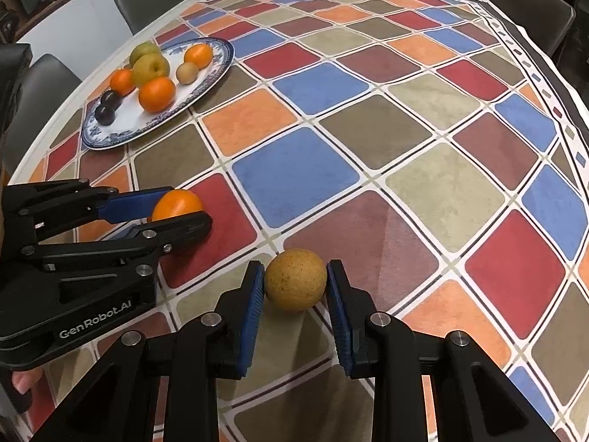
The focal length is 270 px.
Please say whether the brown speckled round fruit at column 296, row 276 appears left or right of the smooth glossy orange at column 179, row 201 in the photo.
right
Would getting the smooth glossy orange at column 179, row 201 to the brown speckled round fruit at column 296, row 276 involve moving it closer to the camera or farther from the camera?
closer
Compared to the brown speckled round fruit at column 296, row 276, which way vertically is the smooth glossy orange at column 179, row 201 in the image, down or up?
up
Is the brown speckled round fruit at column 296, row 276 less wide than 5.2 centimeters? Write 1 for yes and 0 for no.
1
